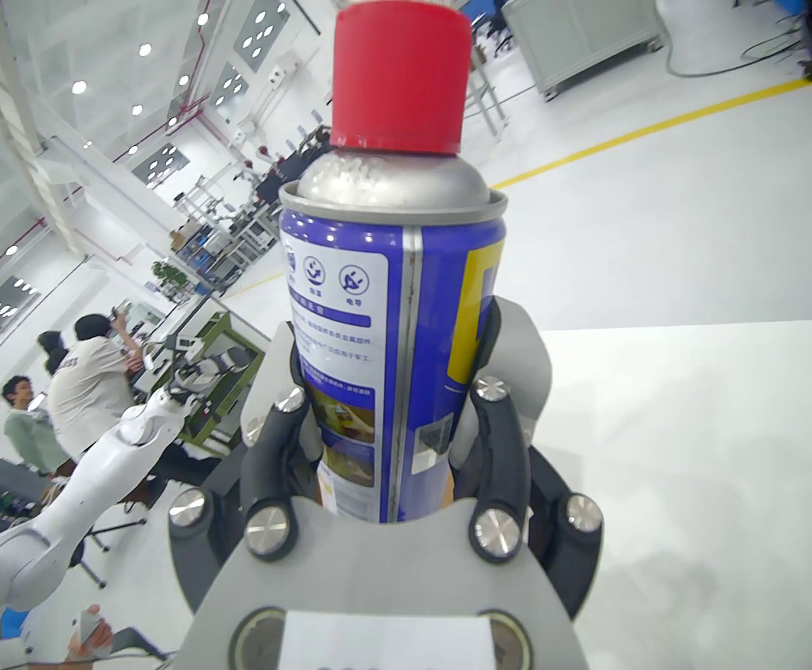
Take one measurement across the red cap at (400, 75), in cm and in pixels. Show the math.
Physical size ~ 3.2 cm
Endpoints: (333, 70), (467, 80)
Apparent size = sqrt((467 - 333)**2 + (80 - 70)**2) = 134 px
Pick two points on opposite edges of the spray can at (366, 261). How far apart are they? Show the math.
Physical size ~ 5.5 cm
Endpoints: (287, 263), (498, 259)
Apparent size = sqrt((498 - 287)**2 + (263 - 259)**2) = 211 px
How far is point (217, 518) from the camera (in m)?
0.069
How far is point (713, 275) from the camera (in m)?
1.007
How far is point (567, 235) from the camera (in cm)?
162.0
